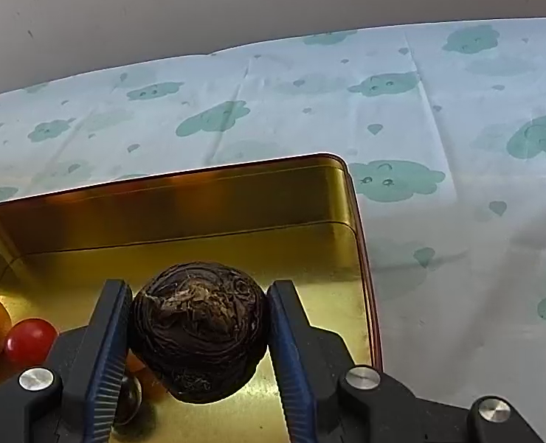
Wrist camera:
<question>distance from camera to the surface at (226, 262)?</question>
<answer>about 25.4 centimetres</answer>
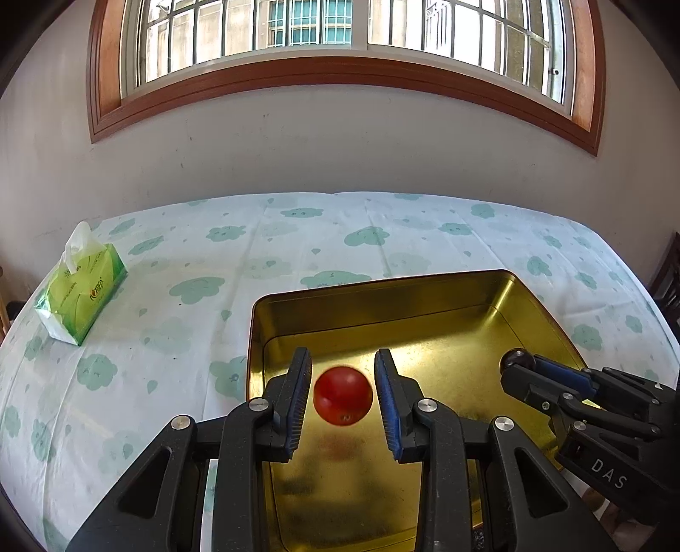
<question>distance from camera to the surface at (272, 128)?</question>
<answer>about 48.4 centimetres</answer>
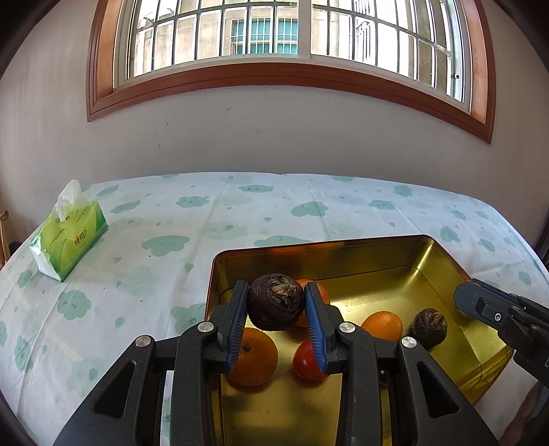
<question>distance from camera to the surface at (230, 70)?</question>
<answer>about 42.7 centimetres</answer>
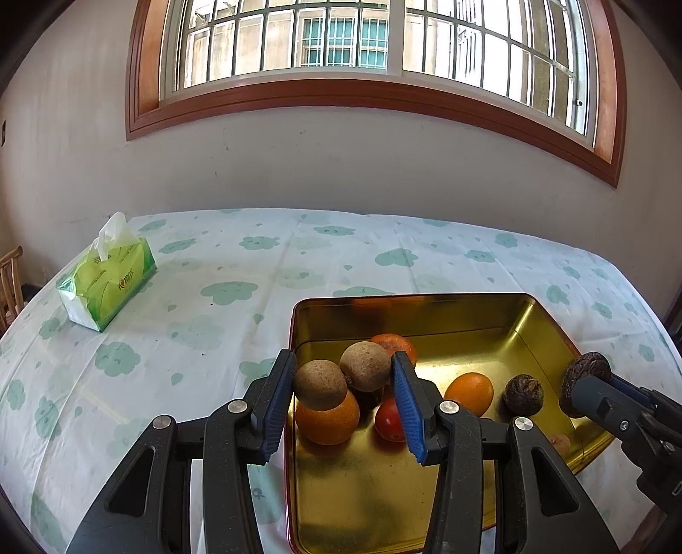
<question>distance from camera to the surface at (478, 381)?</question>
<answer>about 16.0 centimetres</answer>
